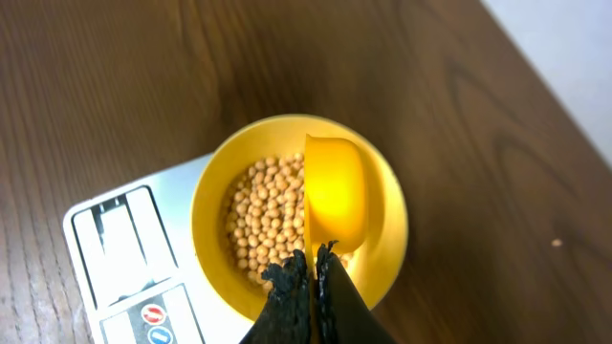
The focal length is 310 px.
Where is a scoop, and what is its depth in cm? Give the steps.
Position in the image: (335, 172)
Opposite edges: (305, 200), (366, 200)
Size in pixels = 366 − 305 = 61 px
True size ≈ 2.8 cm
Distance = focal length × true size / size in pixels = 310 × 2.8 / 61 = 14.2 cm
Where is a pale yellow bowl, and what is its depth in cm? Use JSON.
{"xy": [273, 137], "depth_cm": 19.6}
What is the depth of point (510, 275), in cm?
27.1
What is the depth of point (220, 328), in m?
0.200
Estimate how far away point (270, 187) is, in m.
0.204
